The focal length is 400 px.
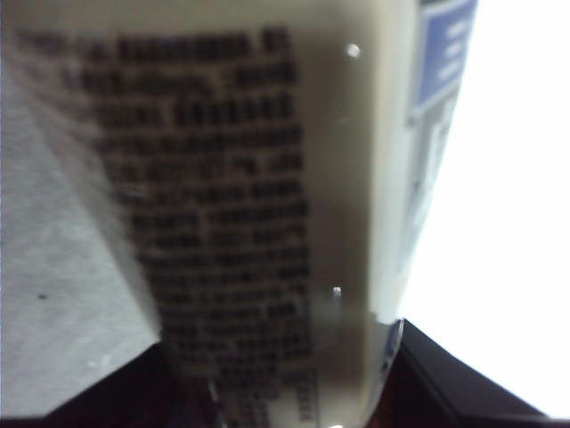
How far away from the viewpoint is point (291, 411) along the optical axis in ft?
0.242

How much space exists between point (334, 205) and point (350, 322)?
0.90 inches

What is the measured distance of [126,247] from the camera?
0.062 meters

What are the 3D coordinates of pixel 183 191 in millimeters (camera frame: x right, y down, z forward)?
(-15, -3, 55)

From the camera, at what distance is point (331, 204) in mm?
60

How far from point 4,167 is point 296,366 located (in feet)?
0.676

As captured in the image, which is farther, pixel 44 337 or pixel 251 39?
pixel 44 337

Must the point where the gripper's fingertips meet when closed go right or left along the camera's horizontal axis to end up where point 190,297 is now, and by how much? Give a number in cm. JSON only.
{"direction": "left", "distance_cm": 1.7}

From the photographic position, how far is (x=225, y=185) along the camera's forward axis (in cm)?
5.6

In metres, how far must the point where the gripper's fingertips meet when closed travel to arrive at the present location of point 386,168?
0.057

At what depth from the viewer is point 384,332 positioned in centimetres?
9.4

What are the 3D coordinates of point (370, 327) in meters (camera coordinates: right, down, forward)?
(0.016, 0.023, 0.082)

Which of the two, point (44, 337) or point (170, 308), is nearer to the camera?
point (170, 308)

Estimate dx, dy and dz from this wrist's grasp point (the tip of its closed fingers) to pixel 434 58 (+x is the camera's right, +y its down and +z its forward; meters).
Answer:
(0.063, -0.099, 0.059)

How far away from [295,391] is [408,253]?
38.7cm

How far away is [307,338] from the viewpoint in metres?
0.067

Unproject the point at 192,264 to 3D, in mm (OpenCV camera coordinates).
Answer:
(-15, 8, 61)

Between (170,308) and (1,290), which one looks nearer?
(170,308)

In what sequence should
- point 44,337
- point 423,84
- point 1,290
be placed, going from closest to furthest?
point 423,84
point 1,290
point 44,337

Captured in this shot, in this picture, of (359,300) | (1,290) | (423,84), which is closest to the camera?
(359,300)

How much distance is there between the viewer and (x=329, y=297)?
0.217 feet

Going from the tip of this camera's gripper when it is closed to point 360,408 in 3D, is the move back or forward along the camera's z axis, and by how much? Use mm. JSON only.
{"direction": "back", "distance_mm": 43}

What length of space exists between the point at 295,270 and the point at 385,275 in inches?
9.11

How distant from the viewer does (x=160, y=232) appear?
58 millimetres

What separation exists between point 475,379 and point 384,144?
0.061 metres

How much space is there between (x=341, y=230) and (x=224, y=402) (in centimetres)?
4.0

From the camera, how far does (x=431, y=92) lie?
0.209 metres
